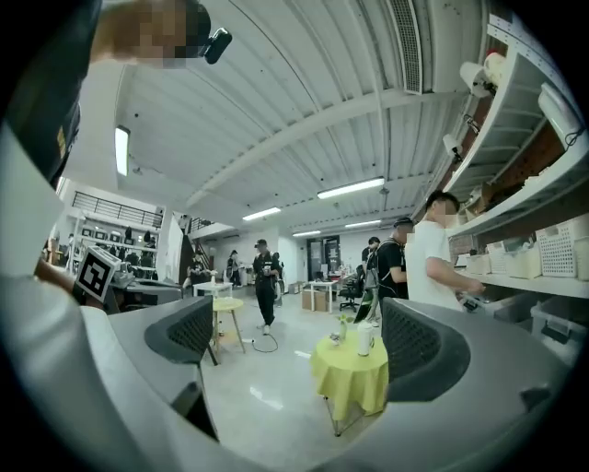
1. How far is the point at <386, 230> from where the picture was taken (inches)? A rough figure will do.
Approximately 200 inches.
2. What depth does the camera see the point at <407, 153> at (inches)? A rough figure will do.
It's about 72 inches away.
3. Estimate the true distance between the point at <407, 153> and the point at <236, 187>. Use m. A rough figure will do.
I'd say 3.49 meters.
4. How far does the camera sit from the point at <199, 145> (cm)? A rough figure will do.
166 centimeters from the camera.
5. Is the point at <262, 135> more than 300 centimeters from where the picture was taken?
No
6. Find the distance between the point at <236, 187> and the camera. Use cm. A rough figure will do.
That's 291 centimeters.
